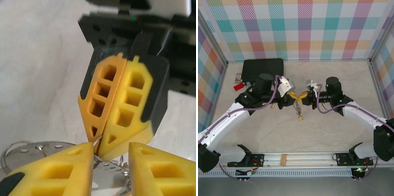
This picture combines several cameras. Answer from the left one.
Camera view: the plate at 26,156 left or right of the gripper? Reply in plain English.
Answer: Looks like left.
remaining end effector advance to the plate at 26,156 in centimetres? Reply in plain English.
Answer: Around 0.8 centimeters to go.
